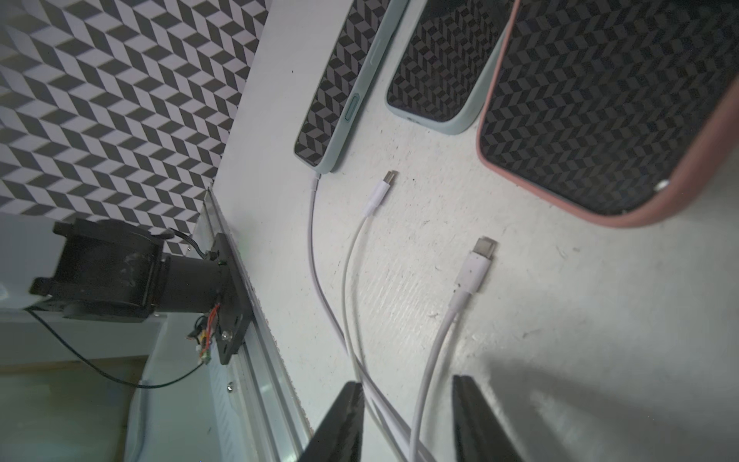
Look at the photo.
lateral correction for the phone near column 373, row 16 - Left
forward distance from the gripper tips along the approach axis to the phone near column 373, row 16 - 0.177m
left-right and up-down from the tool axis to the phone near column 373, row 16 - Left: 0.010m, then up: 0.139m
